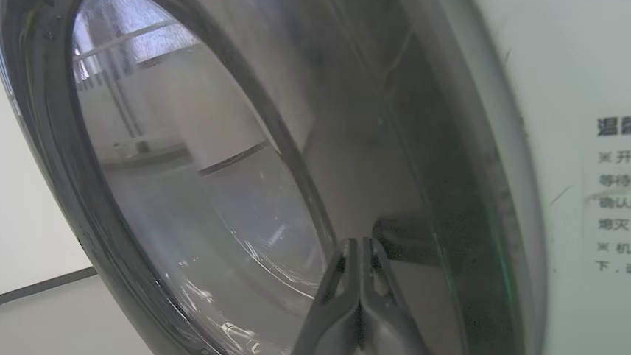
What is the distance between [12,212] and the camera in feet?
4.212

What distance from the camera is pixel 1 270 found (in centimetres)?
131.8

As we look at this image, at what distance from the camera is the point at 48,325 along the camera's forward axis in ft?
3.672

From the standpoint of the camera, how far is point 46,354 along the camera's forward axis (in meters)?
0.978

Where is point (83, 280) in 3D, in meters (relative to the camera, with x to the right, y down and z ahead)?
(-0.855, 0.384, 1.374)

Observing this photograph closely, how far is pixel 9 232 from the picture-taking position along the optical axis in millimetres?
1295

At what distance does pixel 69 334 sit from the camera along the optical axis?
104.0 centimetres

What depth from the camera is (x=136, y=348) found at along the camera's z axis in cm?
87.6

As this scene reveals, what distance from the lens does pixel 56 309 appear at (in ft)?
3.963

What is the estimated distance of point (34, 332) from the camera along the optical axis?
1.102 meters
